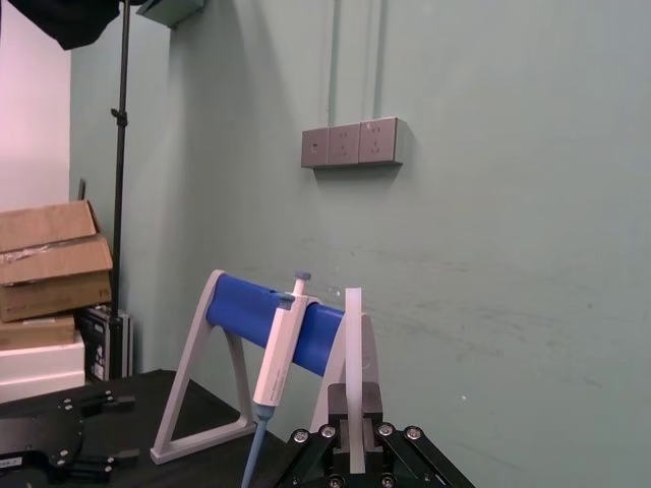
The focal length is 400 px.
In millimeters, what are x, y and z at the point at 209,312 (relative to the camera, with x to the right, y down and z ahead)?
(-174, 90, 578)

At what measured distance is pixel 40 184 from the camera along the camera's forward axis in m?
2.253

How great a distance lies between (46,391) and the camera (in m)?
1.489

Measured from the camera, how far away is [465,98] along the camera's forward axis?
0.720 metres

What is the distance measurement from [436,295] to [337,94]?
0.509 meters

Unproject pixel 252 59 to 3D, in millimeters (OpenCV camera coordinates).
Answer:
(-217, -541, 1128)

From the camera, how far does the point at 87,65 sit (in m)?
2.097

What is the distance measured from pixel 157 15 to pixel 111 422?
130.6 centimetres

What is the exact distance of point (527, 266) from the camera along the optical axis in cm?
65.4

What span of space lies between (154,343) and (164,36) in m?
1.167

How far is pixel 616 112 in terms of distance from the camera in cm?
57.3

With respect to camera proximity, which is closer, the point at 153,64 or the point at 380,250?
the point at 380,250

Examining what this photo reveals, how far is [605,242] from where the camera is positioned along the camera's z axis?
582 mm

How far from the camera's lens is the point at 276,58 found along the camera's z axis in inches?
41.74

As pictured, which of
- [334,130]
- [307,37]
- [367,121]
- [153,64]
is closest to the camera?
[367,121]

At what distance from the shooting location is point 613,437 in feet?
1.886

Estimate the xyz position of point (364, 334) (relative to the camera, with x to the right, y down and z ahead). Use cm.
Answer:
(3.5, 8.4, 39.8)

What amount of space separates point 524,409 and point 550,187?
36.5 centimetres

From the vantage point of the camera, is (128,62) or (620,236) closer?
(620,236)

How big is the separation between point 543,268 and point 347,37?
64.8 cm

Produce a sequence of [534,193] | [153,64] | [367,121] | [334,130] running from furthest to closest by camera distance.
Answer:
[153,64]
[334,130]
[367,121]
[534,193]

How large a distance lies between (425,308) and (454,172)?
10.36 inches

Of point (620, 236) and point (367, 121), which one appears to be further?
point (367, 121)
